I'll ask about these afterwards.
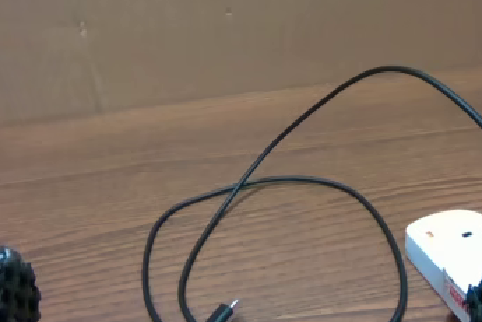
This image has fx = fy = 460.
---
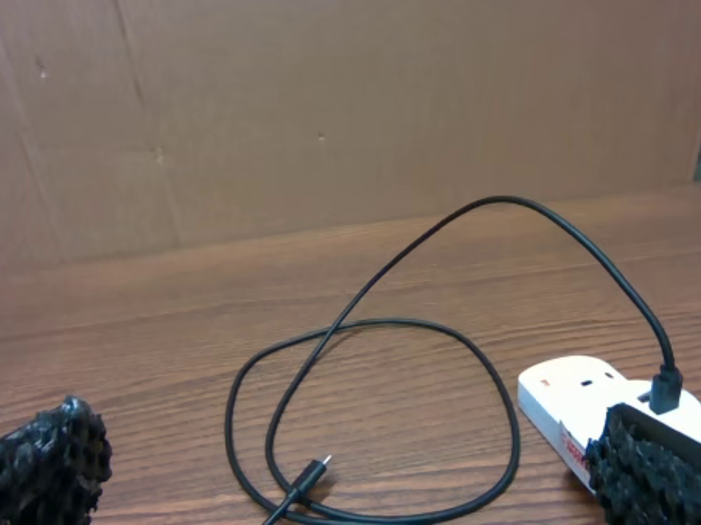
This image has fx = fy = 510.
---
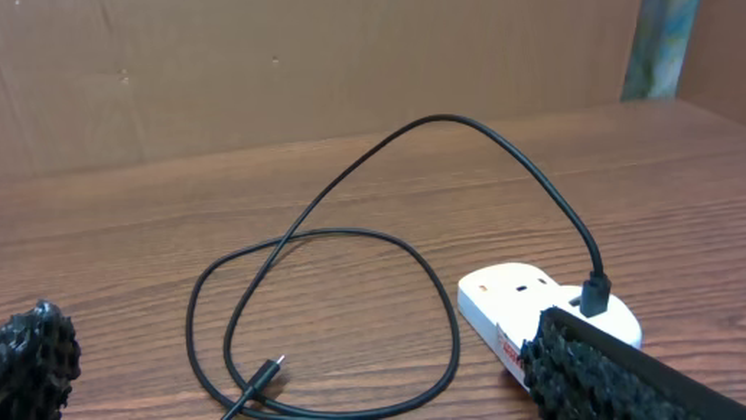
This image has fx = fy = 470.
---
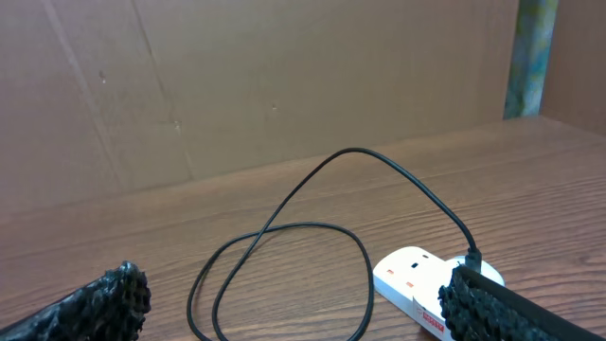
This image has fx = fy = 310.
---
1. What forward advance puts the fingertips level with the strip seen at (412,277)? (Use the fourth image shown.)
I'd say 15.1 cm.
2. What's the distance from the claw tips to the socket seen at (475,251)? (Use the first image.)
24.2 cm from the fingertips.
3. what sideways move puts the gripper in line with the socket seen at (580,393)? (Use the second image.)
Best guess: 13.5 cm to the right.
